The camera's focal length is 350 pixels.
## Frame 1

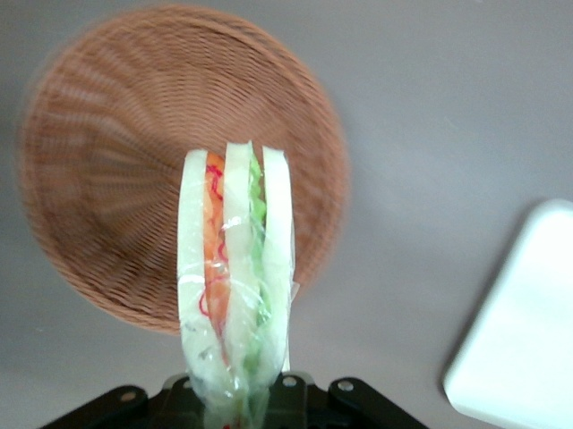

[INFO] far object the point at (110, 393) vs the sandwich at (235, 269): The sandwich at (235, 269).
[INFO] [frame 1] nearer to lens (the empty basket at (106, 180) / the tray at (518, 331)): The empty basket.
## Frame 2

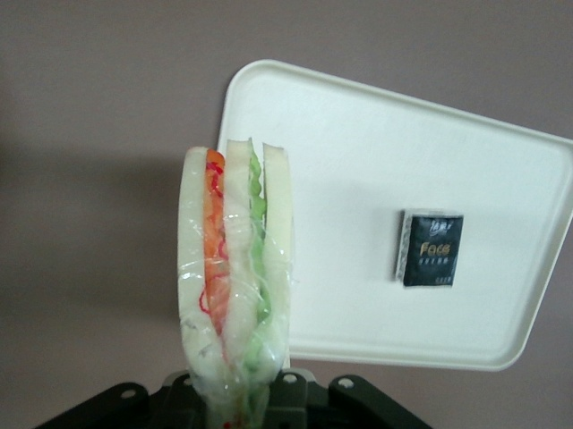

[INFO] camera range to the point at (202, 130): 11.6 inches.
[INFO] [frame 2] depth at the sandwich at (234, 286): 5.4 inches.
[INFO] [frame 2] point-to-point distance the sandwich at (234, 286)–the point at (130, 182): 7.9 inches.
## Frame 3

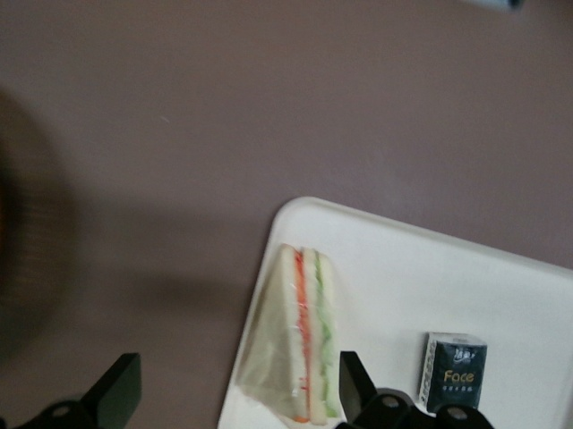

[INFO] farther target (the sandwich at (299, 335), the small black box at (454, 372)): The small black box.
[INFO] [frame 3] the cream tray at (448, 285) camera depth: 14.3 inches.
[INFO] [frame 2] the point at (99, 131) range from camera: 11.0 inches.
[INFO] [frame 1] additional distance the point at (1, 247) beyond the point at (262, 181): 8.1 inches.
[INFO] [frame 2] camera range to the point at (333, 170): 12.7 inches.
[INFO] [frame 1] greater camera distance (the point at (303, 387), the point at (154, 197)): The point at (154, 197).
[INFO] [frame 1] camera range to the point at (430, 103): 13.8 inches.
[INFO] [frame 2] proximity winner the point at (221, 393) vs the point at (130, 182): The point at (221, 393).
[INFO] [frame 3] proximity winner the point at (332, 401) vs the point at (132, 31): The point at (332, 401).
